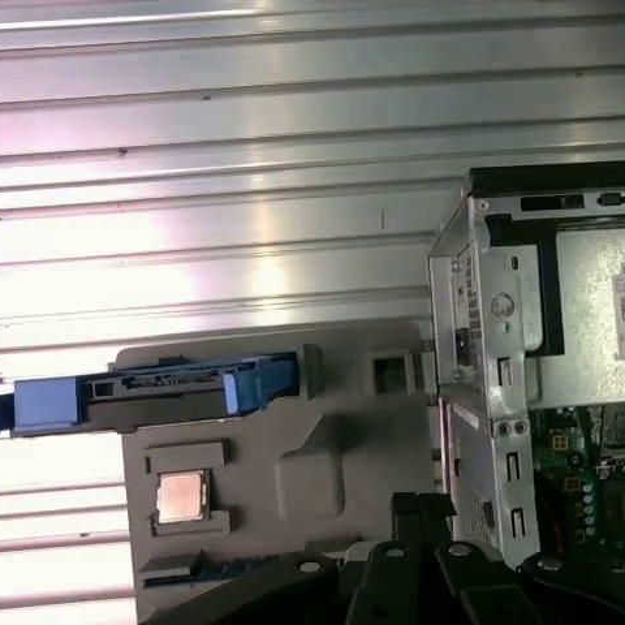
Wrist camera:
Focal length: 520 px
### Which way should the disk @ (155, 392) slide to get farther from the centre of the photo, right or left?
Left.

### In a camera frame with z pointing forward, is the z-offset from the small square chip @ (181, 495) to the disk @ (155, 392) positive or negative?
Negative.

